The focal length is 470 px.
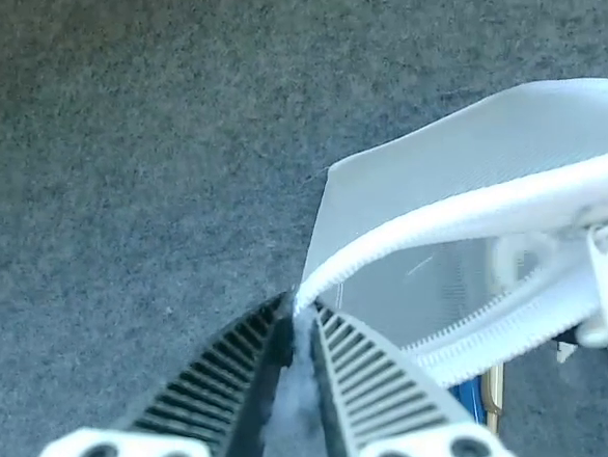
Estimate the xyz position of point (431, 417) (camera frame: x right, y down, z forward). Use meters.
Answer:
(0.022, 0.033, 0.081)

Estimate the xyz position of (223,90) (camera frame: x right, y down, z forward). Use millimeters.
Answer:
(-59, -101, 346)

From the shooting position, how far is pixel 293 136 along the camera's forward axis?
32.7 centimetres

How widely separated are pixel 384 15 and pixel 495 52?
7.7cm

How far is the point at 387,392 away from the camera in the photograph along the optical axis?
0.089 metres

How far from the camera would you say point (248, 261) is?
0.328m

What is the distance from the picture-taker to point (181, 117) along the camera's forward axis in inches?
13.92

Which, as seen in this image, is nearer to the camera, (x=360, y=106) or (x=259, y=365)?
(x=259, y=365)

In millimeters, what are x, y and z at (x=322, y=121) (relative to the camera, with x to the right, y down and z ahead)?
(12, -73, 322)

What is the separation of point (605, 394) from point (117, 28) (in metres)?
0.422

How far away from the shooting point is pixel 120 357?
1.148 feet

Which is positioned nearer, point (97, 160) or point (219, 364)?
point (219, 364)

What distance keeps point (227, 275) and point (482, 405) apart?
0.601 feet

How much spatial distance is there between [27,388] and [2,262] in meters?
0.105

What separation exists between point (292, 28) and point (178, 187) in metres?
0.140

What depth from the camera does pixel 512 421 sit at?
0.272 metres

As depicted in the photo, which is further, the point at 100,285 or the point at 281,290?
the point at 100,285

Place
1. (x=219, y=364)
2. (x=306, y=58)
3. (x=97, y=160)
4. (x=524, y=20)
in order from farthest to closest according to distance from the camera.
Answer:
1. (x=97, y=160)
2. (x=306, y=58)
3. (x=524, y=20)
4. (x=219, y=364)

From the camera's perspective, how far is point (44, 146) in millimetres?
388

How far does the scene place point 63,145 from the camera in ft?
1.253

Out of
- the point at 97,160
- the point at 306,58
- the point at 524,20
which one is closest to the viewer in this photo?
the point at 524,20

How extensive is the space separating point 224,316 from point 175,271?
0.165 feet

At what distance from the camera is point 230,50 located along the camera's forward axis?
1.138 feet
